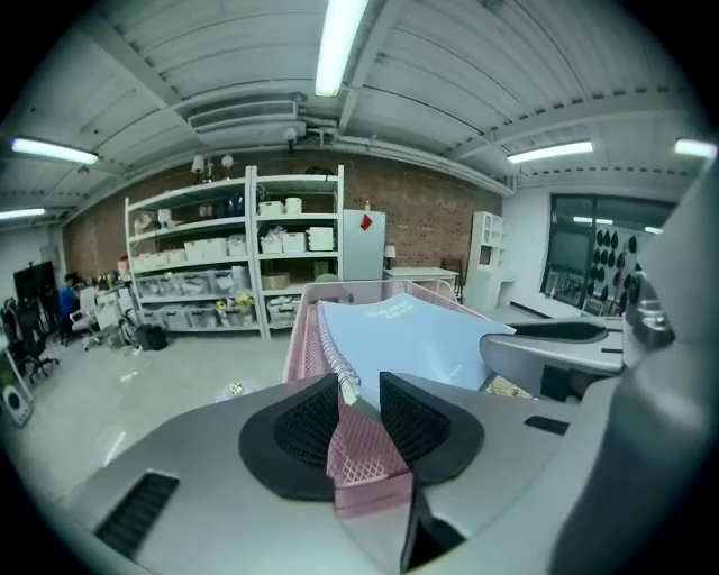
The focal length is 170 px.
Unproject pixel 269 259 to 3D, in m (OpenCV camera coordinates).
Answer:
(-1.218, -0.418, 2.178)

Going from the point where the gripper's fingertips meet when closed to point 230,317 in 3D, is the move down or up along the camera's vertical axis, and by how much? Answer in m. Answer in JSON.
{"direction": "down", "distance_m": 0.265}

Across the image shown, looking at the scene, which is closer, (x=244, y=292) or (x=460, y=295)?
(x=244, y=292)

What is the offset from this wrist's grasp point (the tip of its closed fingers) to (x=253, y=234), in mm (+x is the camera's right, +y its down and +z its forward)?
(-1132, -661, 1515)

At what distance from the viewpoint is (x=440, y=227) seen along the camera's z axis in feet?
9.233

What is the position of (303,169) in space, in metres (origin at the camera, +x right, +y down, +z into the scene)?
(-0.769, -1.751, 2.087)

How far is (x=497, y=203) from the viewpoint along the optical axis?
9.634 ft

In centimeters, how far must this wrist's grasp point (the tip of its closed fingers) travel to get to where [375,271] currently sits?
204.1

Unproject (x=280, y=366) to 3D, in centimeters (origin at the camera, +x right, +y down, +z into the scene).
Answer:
(-77.8, 77.6, 154.9)

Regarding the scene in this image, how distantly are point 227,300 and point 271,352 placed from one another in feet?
2.582

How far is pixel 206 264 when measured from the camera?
173.5 centimetres

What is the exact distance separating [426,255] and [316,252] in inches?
79.40

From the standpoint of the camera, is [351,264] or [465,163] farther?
[465,163]

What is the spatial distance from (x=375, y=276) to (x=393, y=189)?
5.004 ft

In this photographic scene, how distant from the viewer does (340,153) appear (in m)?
2.126

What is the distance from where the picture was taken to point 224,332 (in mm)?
1949

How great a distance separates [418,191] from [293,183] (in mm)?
1999

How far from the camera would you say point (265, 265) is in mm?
2131

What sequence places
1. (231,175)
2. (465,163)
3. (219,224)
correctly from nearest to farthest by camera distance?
1. (219,224)
2. (231,175)
3. (465,163)

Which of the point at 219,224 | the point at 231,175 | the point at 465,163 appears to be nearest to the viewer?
the point at 219,224

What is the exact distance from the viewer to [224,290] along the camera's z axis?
1.650 meters

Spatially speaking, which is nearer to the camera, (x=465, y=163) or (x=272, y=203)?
(x=272, y=203)

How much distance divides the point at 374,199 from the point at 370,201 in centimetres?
8.3

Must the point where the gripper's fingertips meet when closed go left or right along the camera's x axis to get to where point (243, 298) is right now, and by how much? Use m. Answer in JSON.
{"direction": "left", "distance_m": 1.246}

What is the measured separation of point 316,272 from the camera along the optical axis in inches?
84.12

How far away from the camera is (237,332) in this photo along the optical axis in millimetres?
1999

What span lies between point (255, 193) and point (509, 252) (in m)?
4.705
